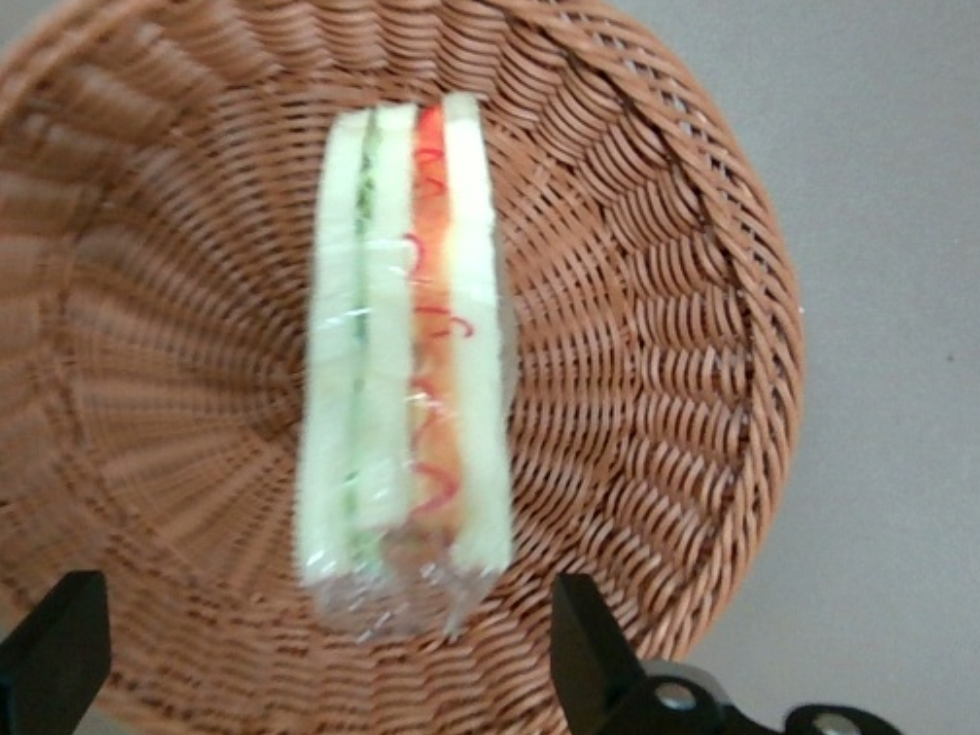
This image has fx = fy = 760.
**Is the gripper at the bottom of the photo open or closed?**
The gripper is open.

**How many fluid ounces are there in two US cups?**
16 fluid ounces

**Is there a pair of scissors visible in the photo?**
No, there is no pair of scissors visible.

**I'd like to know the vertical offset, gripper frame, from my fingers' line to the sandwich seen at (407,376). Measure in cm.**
4.1cm up.

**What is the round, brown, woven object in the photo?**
It is a wicker basket.

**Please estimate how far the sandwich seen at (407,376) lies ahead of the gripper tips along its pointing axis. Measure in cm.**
2.5cm.

